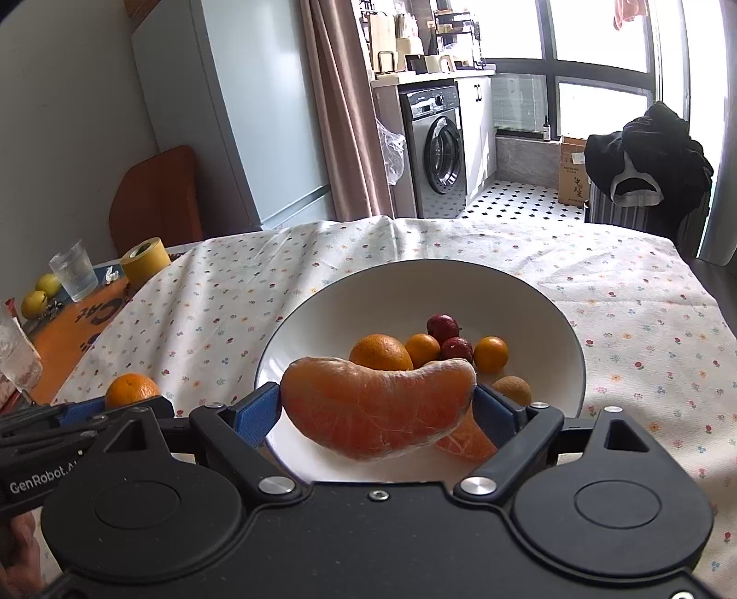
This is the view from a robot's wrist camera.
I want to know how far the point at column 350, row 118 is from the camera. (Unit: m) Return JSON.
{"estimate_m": 1.050}
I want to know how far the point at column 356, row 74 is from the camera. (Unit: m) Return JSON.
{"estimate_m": 1.005}
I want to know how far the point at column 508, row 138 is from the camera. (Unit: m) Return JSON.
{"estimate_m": 2.308}
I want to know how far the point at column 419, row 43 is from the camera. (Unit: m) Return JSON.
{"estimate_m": 1.677}
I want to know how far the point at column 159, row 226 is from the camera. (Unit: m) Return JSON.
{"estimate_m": 0.933}
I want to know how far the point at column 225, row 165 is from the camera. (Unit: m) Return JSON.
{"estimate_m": 0.873}
